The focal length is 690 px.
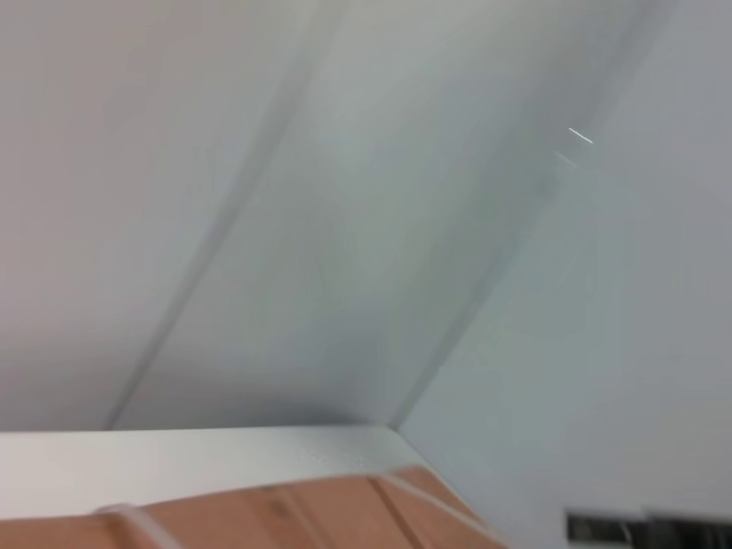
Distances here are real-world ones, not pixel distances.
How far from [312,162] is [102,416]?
316mm

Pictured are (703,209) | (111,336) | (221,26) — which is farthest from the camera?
(703,209)

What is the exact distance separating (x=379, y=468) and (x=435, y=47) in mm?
476

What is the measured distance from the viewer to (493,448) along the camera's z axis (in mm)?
875

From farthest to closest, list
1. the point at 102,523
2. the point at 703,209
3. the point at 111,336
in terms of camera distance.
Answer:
the point at 703,209, the point at 111,336, the point at 102,523

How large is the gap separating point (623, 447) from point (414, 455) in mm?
262

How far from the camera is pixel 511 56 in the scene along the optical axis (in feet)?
2.425

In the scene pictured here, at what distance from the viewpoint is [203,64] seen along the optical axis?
1.826 feet

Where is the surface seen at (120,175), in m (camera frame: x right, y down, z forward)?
(-0.191, -0.082, 0.565)

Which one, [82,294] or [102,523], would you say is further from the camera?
[82,294]

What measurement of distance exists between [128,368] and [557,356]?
0.488 meters

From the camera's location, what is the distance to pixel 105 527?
10.82 inches

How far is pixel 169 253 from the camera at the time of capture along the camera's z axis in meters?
0.632

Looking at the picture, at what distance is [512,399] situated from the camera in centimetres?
86.6

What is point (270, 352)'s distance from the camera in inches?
30.32

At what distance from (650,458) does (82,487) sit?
579 millimetres

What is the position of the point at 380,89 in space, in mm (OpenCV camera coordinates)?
(21, -180, 670)

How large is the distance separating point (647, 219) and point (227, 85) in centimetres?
49.2

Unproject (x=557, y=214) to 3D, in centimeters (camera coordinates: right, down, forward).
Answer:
(24.2, -7.7, 84.9)

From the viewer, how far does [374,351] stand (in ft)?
2.836

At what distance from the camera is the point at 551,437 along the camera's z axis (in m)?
0.834

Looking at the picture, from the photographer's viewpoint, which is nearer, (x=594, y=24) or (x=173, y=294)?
(x=173, y=294)

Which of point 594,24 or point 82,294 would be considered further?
point 594,24
